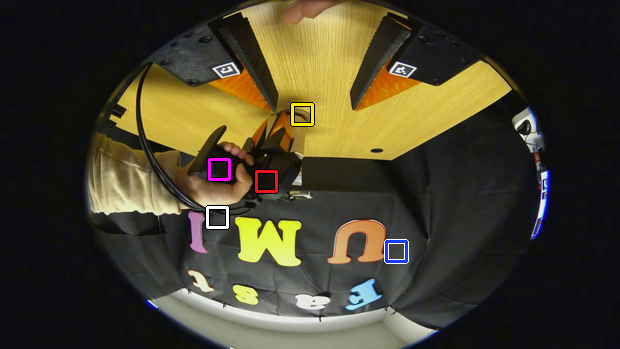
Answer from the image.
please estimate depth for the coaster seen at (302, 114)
About 0.349 m.
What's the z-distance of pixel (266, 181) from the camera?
0.209 m from the camera.
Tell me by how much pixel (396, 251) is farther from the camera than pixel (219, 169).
Depth difference is 0.435 m.
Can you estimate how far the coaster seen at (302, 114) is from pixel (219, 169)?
About 0.251 m, straight-line.
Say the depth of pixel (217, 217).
Somewhere near 0.691 m.
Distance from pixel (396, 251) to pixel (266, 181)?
They're about 0.782 m apart.
